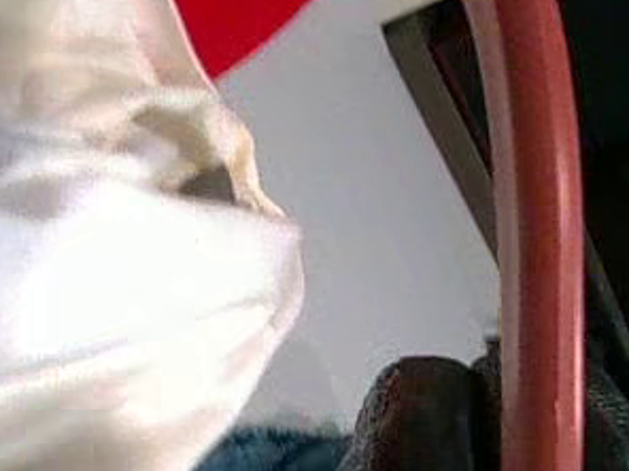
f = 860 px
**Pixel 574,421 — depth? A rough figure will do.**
~2in

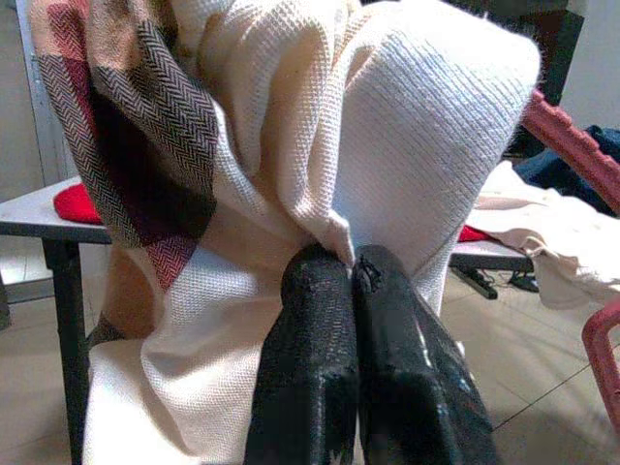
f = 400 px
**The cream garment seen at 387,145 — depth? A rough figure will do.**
~3in

